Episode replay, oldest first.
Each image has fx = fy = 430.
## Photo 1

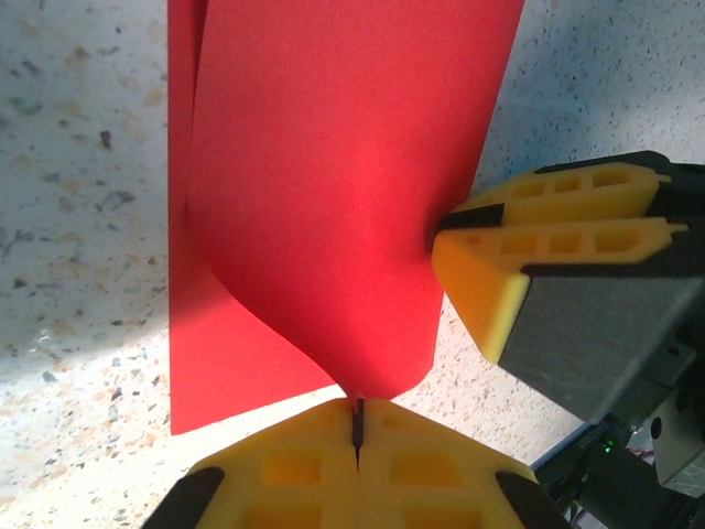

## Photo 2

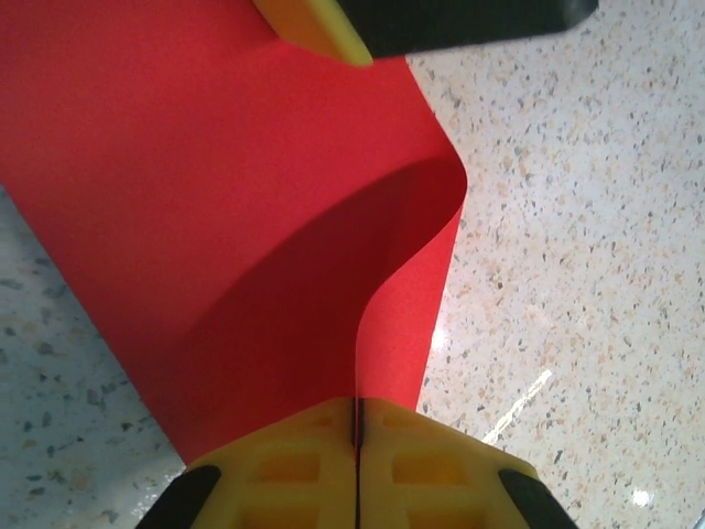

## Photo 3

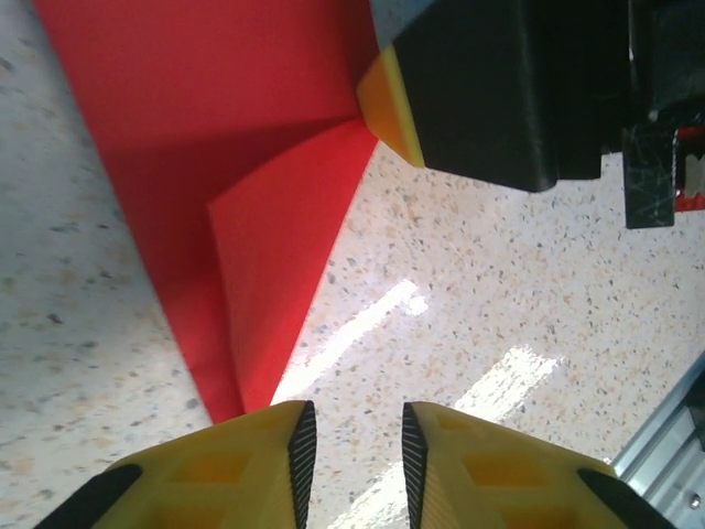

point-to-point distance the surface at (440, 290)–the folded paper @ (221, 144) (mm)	101
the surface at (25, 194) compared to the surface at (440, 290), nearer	surface at (25, 194)
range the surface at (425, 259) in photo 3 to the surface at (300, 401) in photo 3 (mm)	100
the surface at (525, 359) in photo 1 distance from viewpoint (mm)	122
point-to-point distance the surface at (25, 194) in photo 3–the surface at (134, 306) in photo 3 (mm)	42
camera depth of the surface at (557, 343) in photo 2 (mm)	154
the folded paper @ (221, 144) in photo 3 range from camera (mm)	134
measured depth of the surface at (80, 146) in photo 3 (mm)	119
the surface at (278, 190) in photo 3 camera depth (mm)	142
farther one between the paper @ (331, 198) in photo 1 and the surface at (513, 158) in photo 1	surface at (513, 158) in photo 1
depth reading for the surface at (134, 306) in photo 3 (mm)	130
